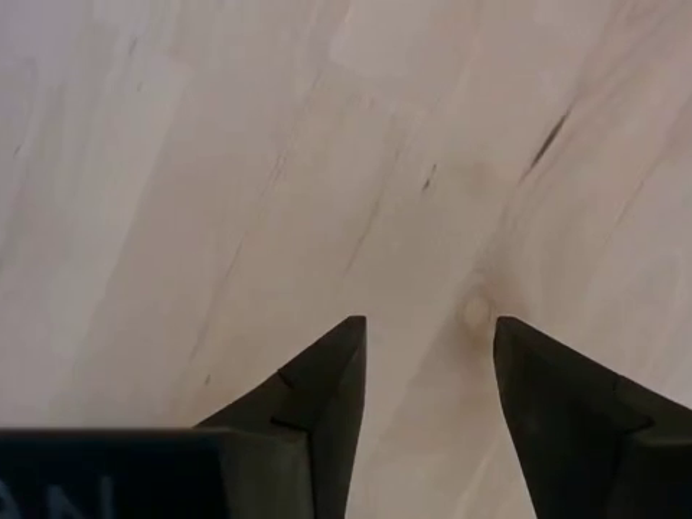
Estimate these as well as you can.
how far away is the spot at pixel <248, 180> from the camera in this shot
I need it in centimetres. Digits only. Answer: 20.4
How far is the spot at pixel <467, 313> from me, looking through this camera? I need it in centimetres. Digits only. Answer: 20.3
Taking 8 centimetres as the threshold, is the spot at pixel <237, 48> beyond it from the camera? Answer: Yes.
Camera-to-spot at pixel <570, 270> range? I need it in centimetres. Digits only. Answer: 19.5
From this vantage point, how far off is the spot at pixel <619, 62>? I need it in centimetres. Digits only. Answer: 18.1
